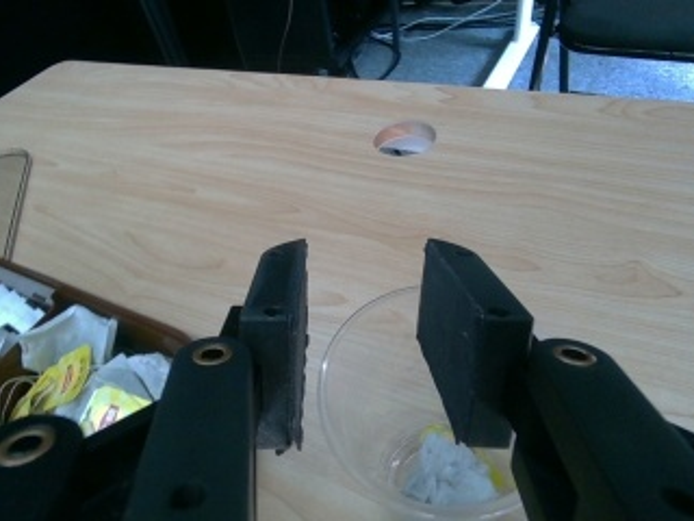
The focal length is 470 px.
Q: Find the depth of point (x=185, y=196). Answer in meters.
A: Point (x=185, y=196) sits about 0.374 meters away.
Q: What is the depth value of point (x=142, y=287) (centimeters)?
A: Depth: 31.1 centimeters.
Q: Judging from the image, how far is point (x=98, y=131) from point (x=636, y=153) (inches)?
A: About 19.1 inches apart.
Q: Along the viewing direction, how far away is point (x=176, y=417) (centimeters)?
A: I'd estimate 5.7 centimeters.
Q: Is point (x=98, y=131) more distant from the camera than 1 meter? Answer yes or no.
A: no
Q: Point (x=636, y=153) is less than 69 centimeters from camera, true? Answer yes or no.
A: yes
